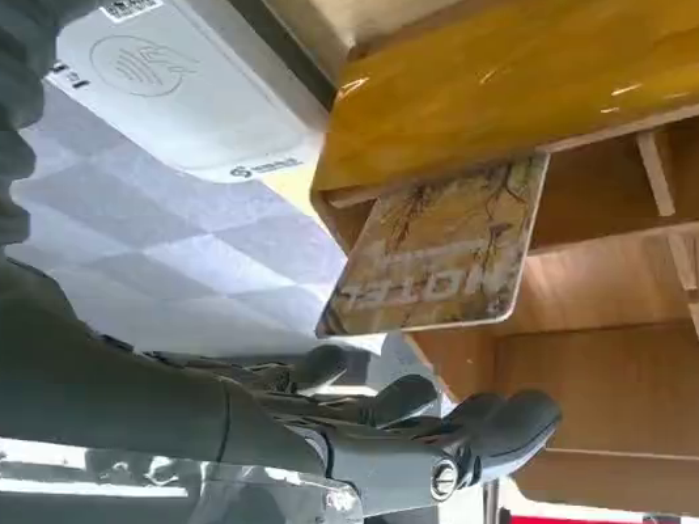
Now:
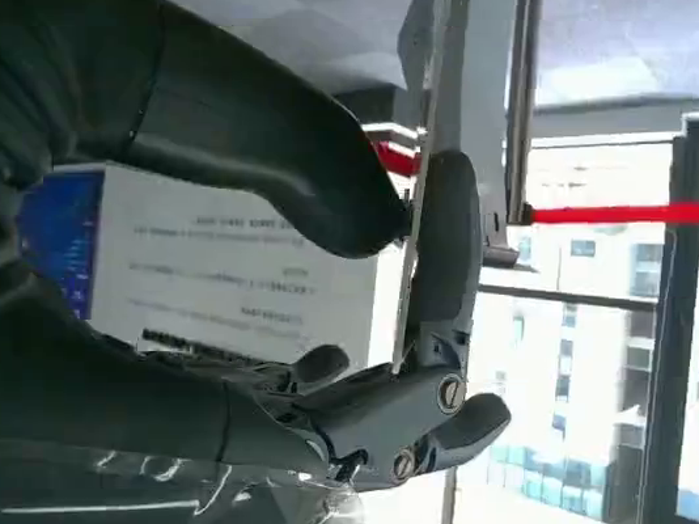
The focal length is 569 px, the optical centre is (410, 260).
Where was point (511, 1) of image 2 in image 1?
hidden
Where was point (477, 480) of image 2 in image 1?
out of view
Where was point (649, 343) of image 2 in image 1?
out of view
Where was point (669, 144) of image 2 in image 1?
hidden
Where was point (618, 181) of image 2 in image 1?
hidden
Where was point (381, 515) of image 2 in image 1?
out of view
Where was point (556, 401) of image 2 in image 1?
out of view
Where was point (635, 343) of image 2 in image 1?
out of view
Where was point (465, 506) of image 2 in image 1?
out of view
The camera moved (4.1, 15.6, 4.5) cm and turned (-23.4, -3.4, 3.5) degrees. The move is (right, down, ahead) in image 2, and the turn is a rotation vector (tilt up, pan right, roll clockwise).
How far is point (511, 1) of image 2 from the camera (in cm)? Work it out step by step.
Same point in image 1: hidden, so can't triangulate
Depth ≈ 137.0 cm
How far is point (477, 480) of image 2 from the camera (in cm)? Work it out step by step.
Same point in image 1: out of view, so can't triangulate
Depth ≈ 344.4 cm
